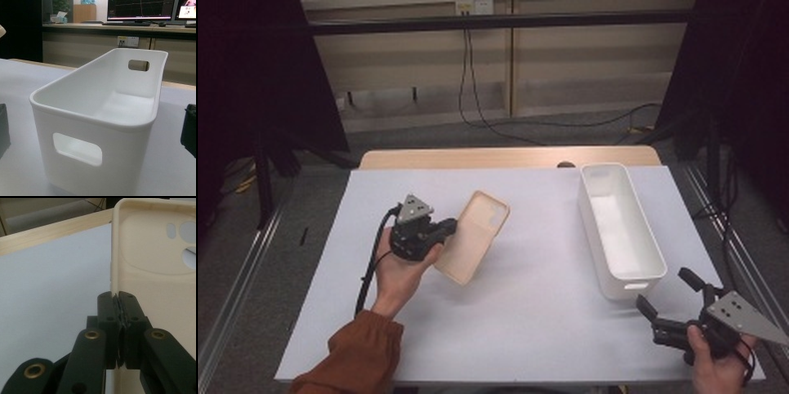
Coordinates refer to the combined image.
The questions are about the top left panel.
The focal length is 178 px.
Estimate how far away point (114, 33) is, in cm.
115.4
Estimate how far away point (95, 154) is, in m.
0.225
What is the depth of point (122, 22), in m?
1.715
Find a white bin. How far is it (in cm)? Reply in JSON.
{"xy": [97, 118], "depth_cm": 11.4}
